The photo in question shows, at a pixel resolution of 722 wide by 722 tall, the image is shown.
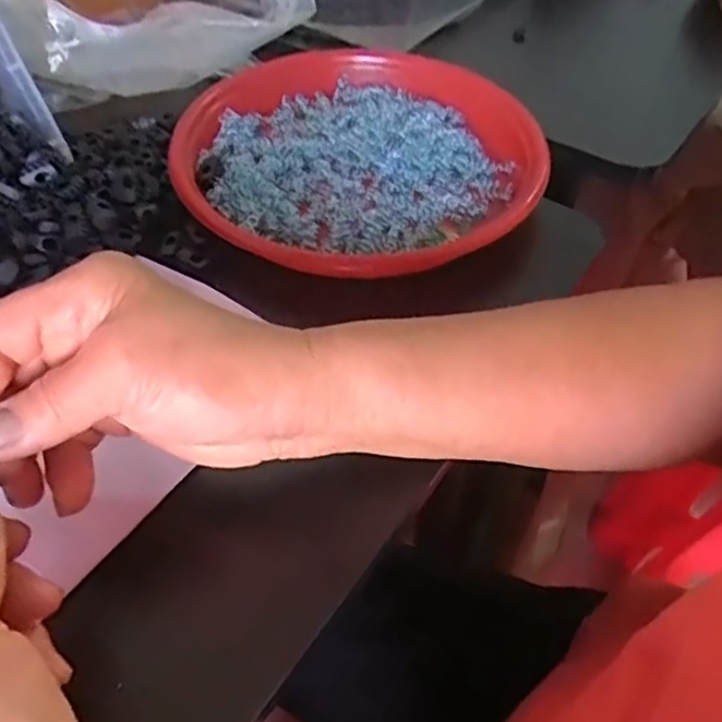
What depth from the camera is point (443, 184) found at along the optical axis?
1.484 ft

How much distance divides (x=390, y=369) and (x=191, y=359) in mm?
78

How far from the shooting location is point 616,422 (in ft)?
0.990

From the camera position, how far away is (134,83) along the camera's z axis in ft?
1.613

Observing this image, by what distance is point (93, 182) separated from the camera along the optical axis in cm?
41.5

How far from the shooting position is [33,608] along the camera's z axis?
0.240m

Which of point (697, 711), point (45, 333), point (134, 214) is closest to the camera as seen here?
point (697, 711)

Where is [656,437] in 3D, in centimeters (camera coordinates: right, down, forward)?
(13.1, 3.4, 30.8)

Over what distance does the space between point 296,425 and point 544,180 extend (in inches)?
10.40

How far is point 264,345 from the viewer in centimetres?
25.1

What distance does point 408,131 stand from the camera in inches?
18.68

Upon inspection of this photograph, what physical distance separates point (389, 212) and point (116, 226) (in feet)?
0.535

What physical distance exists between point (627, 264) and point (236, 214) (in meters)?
0.659

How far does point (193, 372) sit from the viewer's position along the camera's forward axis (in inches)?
9.31

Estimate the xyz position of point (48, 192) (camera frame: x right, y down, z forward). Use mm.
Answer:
(-178, -96, 396)

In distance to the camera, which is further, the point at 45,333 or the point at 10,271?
the point at 10,271

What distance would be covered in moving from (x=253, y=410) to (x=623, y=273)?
2.622ft

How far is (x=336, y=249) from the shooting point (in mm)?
412

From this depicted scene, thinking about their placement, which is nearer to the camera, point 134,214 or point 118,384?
point 118,384

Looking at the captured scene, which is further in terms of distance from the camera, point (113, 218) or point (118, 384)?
point (113, 218)

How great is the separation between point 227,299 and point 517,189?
0.205 metres

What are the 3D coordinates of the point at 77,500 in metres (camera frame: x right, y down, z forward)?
(-0.107, 0.053, 0.263)

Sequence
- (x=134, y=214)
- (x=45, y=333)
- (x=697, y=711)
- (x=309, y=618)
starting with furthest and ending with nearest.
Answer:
(x=309, y=618) → (x=134, y=214) → (x=45, y=333) → (x=697, y=711)
